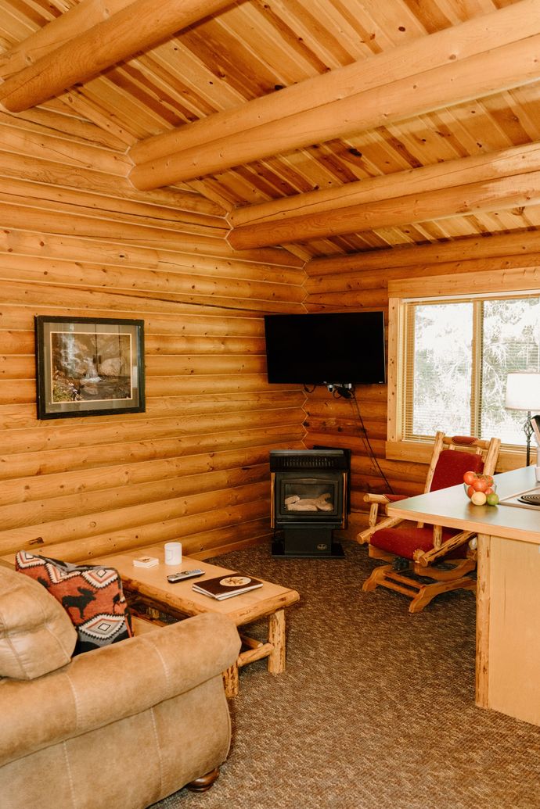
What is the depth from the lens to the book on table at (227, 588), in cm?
331.4
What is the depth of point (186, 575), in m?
3.482
